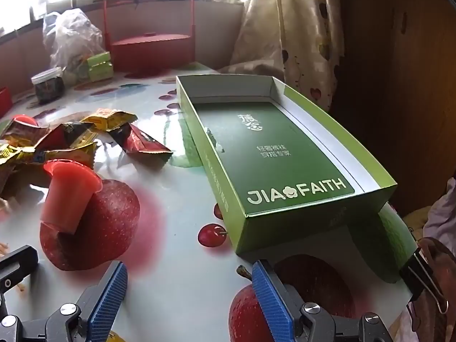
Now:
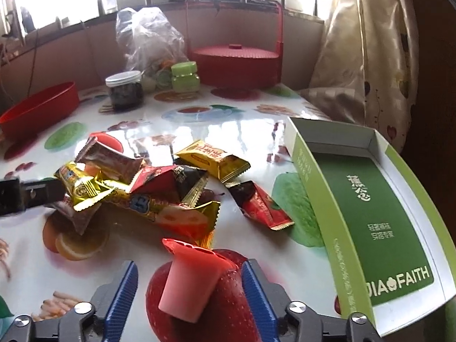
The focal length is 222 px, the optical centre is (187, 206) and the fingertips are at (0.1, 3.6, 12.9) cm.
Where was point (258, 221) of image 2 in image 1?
[133, 152]
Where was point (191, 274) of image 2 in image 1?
[60, 186]
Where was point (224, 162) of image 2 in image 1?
[111, 117]
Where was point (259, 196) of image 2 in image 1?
[134, 133]
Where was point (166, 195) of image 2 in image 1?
[59, 145]
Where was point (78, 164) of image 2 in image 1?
[1, 141]
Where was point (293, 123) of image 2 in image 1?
[179, 80]
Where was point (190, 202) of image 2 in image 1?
[76, 146]
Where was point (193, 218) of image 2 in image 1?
[77, 156]
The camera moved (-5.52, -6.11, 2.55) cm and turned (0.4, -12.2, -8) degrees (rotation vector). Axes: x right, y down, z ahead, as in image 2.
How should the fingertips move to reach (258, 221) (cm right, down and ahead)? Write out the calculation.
Match in image 1: (133, 152)
Lens distortion: small
Corrected for the turn = (133, 152) rotated by (-0.4, 12.2, 8) degrees = (189, 151)
Parallax in y = 151 - 221 = -70 px
Pixels from centre = 151 - 206 = -55 px
Depth = (focal length × move down - pixels from centre × move ahead) / parallax = (222 × (-6.11) - (-55) × 2.55) / (-70) = (-1356.42 - (-140.25)) / (-70) = -1216.17 / (-70) = 17.4 cm
Right of the camera = (x - centre x) × depth / focal length = (258 - 187) × 17.4 / 222 = 5.6 cm
Down from the camera = (y - centre y) × depth / focal length = (221 - 206) × 17.4 / 222 = 1.2 cm
From the fingertips = (right, down, depth) - fingertips = (5.6, 1.2, 17.4) - (0.1, 3.6, 12.9) = (5.5, -2.4, 4.5) cm
Would closing now pinch that exact spot? no
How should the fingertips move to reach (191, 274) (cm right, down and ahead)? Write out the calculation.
Match in image 1: (60, 186)
Lens distortion: too large to triangulate
Estimated depth ≈ 12.0 cm
Right of the camera = (x - centre x) × depth / focal length = (191 - 187) × 12.0 / 222 = 0.2 cm
Down from the camera = (y - centre y) × depth / focal length = (274 - 206) × 12.0 / 222 = 3.7 cm
From the fingertips = (right, down, depth) - fingertips = (0.2, 3.7, 12.0) - (0.1, 3.6, 12.9) = (0.1, 0.1, -0.9) cm
Would closing now pinch that exact spot? yes
